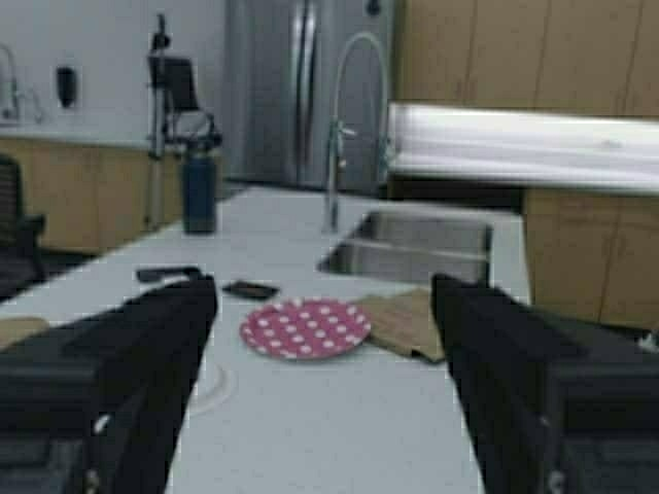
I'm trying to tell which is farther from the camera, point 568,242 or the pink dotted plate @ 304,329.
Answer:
That's point 568,242.
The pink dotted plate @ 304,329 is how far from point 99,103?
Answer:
They're about 3.73m apart.
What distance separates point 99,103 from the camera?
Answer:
It's about 4.34m away.
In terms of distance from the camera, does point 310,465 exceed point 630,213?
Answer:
No
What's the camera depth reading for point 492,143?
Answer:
The camera is 3.72m from point 492,143.
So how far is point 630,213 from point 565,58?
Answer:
They're about 0.85m apart.
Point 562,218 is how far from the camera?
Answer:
Its depth is about 3.49m.
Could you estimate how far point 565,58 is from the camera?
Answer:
3.43m from the camera.
